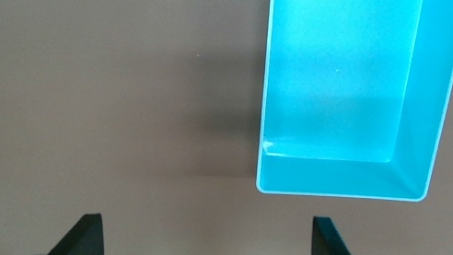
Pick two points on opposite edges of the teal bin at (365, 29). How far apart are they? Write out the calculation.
True size ≈ 25.1 cm
Opposite edges: (266, 69), (451, 83)
Size in the image = √((451 - 266)² + (83 - 69)²) = 186 px
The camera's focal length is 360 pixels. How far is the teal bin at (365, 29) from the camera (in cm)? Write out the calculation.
Distance from the camera = focal length · true size / size in the image = 360 · 25.1 / 186 = 48.6 cm
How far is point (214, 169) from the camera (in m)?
0.603
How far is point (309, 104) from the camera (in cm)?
56.6
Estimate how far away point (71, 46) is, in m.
0.553
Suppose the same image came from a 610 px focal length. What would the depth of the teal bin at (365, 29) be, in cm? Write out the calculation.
Distance from the camera = focal length · true size / size in the image = 610 · 25.1 / 186 = 82.3 cm
